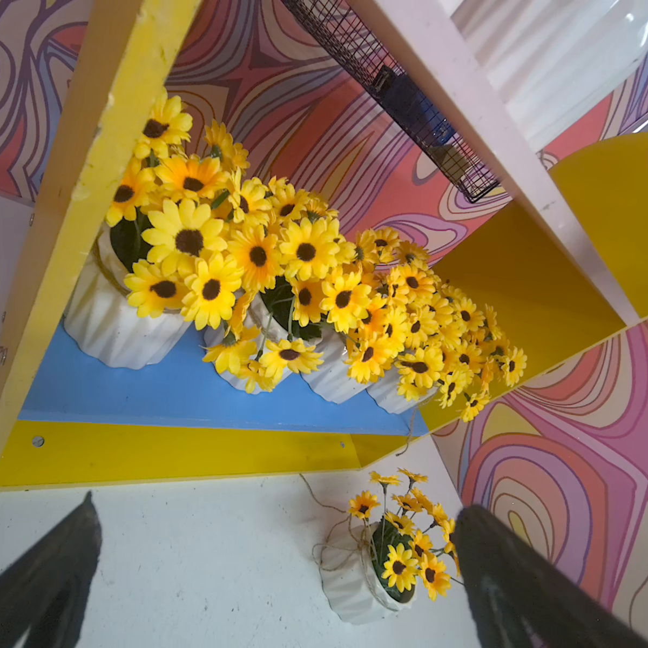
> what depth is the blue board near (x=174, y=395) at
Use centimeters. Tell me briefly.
The blue board sits 29.3 cm from the camera.
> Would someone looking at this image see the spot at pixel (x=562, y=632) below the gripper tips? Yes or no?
Yes.
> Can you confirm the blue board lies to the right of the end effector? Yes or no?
No
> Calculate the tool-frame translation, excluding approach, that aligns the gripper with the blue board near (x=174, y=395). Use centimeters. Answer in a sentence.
It's 8.2 cm to the left and 9.6 cm down in the gripper's frame.
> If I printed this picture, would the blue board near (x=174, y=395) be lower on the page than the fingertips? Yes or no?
No.
